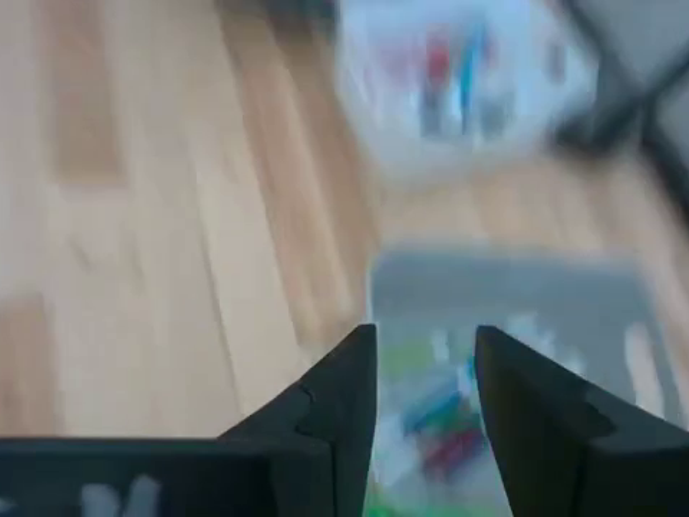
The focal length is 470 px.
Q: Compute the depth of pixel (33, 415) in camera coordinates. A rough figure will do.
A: approximately 26 centimeters
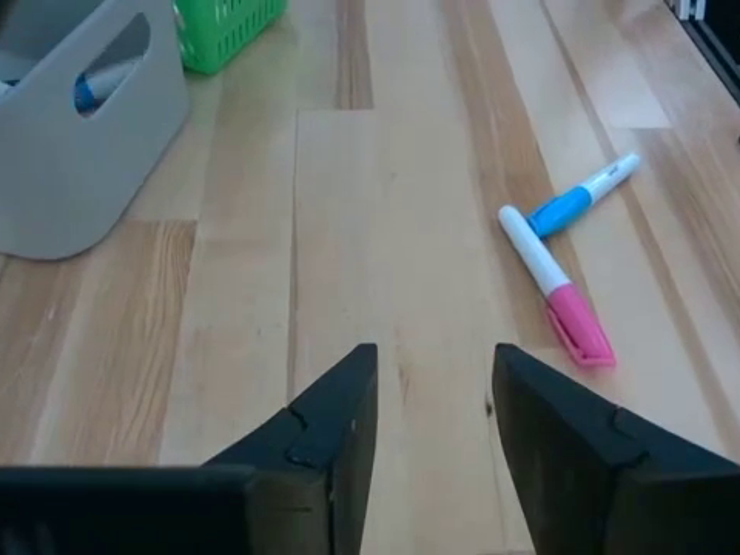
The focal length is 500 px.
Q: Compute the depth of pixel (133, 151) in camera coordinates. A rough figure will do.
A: approximately 23 centimeters
